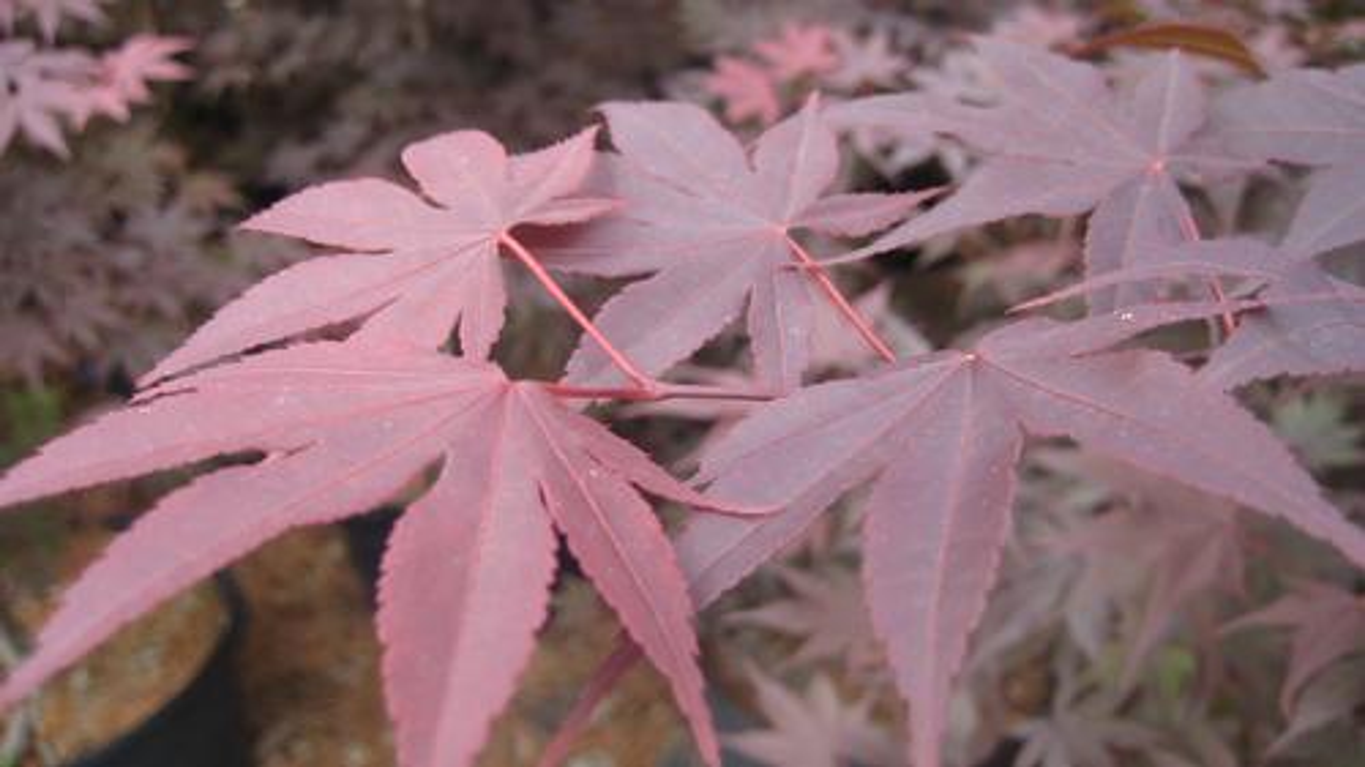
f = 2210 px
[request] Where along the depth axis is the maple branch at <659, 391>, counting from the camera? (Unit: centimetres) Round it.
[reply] 31 centimetres
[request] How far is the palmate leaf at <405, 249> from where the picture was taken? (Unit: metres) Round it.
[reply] 0.35 metres
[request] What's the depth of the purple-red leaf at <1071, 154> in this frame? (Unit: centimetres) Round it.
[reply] 37 centimetres
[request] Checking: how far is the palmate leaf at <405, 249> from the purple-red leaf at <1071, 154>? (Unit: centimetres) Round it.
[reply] 11 centimetres
